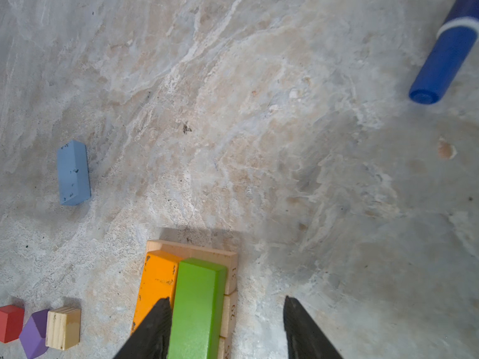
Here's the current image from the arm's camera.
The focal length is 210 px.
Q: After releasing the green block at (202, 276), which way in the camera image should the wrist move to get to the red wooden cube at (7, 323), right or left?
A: left
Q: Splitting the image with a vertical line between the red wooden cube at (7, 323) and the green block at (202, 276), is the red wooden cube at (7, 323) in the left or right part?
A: left
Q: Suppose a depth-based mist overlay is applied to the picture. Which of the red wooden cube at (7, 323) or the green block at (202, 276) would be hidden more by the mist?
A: the red wooden cube
